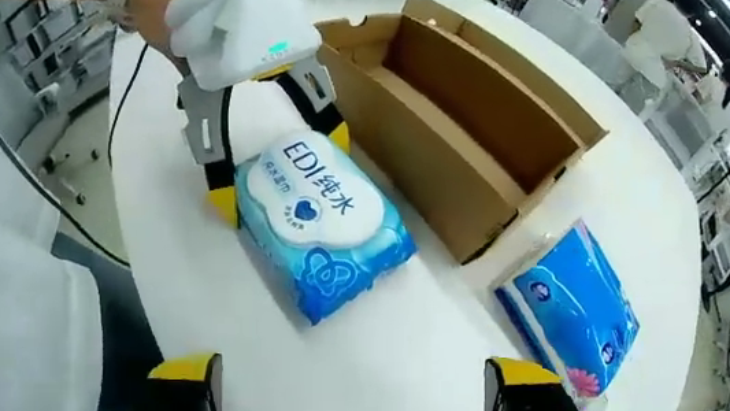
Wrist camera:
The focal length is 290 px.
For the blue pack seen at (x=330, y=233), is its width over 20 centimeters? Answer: No.
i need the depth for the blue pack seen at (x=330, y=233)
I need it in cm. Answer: 17.9
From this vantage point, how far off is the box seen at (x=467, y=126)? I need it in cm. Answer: 31.9
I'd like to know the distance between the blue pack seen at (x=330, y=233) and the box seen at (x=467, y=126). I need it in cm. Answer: 25.2
